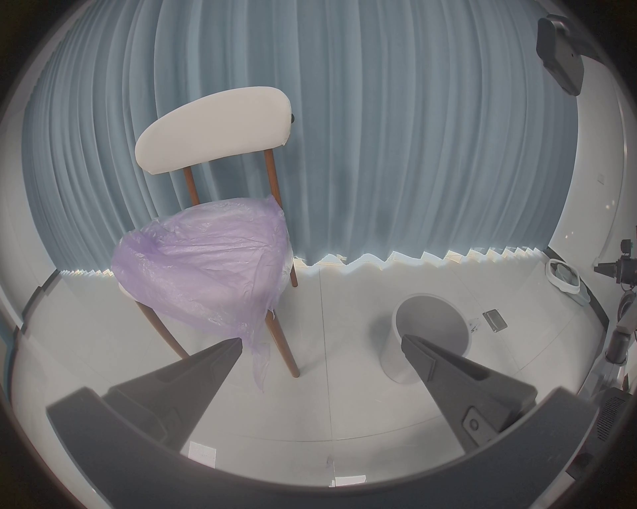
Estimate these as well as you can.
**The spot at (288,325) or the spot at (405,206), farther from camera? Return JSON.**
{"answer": "spot at (405,206)"}

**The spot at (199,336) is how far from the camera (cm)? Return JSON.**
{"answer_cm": 56.9}

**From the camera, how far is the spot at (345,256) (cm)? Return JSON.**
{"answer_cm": 85.4}

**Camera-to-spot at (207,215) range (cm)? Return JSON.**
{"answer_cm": 37.0}

